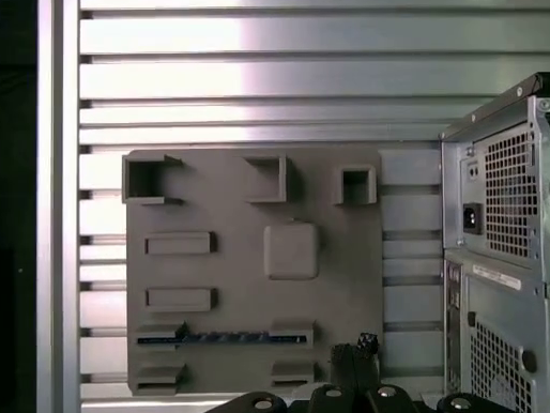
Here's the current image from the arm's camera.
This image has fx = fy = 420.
The distance between the lens and the grey holder block located at column 355, row 180 is 35 centimetres.
The estimated width of the grey holder block located at column 355, row 180 is 3 centimetres.
